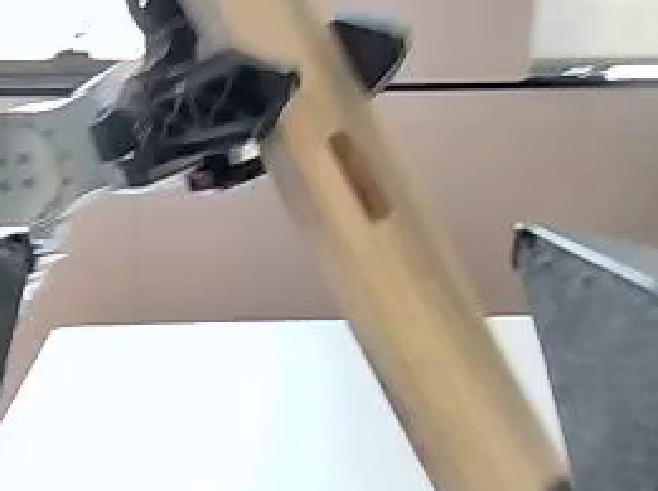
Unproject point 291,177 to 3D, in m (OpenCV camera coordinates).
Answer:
(-0.014, -0.024, 0.268)

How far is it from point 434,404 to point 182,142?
129 mm

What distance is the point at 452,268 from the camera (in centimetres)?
26.4

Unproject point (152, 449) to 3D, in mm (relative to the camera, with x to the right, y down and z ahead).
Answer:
(-151, 174, 657)

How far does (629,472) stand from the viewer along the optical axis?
80 mm

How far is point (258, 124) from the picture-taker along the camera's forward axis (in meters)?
0.264

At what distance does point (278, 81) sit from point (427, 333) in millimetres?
98

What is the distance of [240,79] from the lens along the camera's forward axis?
254mm

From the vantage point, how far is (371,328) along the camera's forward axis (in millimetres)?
263

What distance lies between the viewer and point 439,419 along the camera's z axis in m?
0.259

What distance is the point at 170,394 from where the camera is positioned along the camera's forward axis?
74.8cm

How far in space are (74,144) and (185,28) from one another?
0.300 feet

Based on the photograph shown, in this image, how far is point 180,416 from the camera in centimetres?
70.7

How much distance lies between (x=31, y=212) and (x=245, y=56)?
0.141 m

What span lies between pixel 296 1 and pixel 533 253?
0.190m

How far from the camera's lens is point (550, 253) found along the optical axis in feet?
0.320

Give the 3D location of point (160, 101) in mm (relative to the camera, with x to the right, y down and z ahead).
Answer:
(-63, -53, 277)
